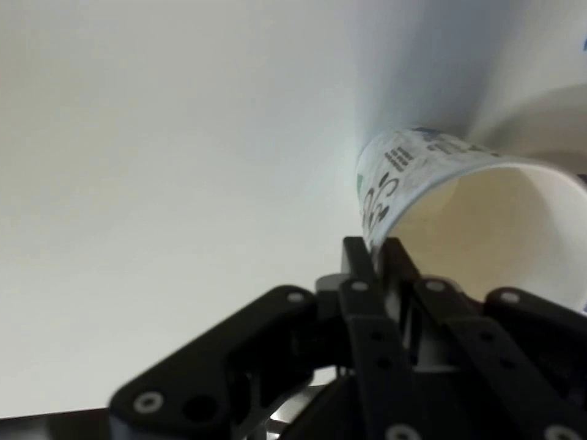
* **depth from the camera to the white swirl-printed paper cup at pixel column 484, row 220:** 0.23 metres
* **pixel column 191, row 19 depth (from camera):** 0.22 metres
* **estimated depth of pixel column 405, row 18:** 0.23 metres
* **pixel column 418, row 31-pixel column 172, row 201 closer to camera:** Pixel column 418, row 31
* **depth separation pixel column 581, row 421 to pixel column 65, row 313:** 0.25 metres
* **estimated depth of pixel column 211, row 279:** 0.31 metres
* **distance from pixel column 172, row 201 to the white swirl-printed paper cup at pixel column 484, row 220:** 0.18 metres
